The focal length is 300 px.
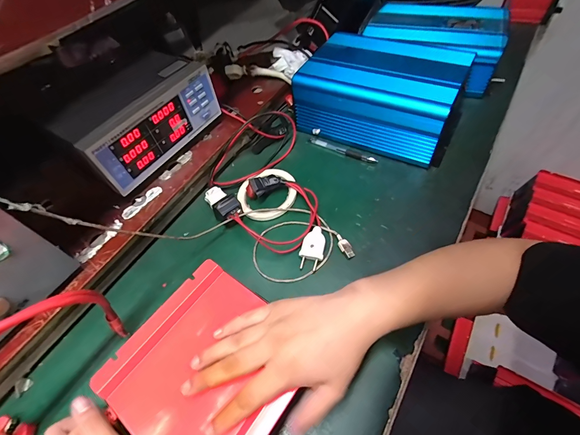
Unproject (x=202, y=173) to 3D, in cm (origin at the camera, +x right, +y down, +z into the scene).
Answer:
(-14.0, -7.1, 47.8)

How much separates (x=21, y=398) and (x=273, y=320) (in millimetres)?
317

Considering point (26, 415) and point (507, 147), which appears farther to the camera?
point (507, 147)

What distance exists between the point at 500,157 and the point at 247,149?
0.849 meters

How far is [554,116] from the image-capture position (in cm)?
64.1

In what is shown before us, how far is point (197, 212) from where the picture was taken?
1.556 ft

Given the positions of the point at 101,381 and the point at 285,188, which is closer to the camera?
the point at 101,381

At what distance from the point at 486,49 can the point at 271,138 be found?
1.282 feet

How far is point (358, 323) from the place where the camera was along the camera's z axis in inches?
10.74

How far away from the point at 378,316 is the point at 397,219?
0.684 ft

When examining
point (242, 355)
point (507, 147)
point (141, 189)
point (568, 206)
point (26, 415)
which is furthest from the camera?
point (507, 147)

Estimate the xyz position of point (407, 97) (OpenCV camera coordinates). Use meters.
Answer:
(0.172, -0.176, 0.438)

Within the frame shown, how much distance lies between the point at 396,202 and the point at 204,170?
0.309 m

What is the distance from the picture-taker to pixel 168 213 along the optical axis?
454mm

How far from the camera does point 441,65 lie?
1.504ft

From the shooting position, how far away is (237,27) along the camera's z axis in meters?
0.705

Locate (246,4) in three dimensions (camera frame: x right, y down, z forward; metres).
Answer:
(-0.121, -0.593, 0.827)

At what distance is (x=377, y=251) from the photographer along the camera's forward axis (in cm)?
41.7

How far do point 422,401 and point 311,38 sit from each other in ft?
2.241

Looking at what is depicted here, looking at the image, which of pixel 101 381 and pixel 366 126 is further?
pixel 366 126

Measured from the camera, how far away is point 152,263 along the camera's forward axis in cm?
44.3

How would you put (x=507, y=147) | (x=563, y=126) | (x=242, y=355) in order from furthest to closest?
(x=507, y=147) → (x=563, y=126) → (x=242, y=355)

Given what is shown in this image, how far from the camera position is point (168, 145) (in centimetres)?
44.2
